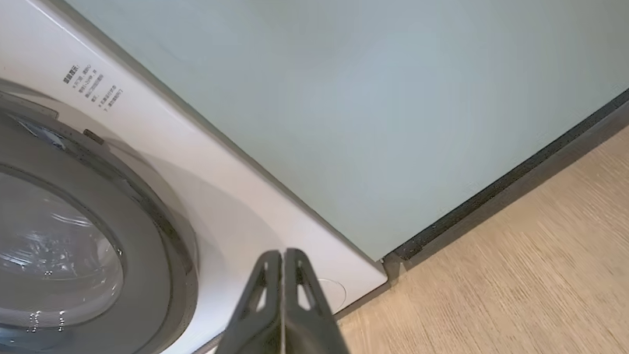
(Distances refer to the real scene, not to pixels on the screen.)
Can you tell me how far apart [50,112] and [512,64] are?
1.516ft

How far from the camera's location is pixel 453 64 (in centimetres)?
40.7

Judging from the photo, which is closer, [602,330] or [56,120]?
[56,120]

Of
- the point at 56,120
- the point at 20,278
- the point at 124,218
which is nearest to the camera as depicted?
the point at 56,120

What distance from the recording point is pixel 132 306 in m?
0.467

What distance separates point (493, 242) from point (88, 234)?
534 mm

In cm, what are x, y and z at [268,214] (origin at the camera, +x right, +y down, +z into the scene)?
(-5.7, 4.6, 46.5)

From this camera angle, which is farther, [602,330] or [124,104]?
[602,330]

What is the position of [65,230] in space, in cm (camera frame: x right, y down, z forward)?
(-29.9, 6.3, 42.6)

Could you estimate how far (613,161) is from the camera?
0.517 m

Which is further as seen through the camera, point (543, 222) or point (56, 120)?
point (543, 222)

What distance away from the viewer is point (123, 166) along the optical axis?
36.1cm

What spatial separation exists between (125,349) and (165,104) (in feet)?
1.220

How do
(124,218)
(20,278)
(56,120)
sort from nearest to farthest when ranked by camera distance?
(56,120) → (124,218) → (20,278)

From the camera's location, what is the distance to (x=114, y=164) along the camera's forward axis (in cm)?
34.9

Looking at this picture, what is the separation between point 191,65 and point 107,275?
0.988 feet

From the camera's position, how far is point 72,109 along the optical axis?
347 mm

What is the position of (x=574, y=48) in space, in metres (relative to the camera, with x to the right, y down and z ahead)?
(0.272, -0.135, 0.427)

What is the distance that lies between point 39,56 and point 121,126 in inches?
3.44

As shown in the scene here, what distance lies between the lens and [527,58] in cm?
42.2

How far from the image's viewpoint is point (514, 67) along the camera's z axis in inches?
16.70

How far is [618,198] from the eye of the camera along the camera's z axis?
0.483m

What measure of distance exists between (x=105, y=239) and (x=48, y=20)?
0.237 m
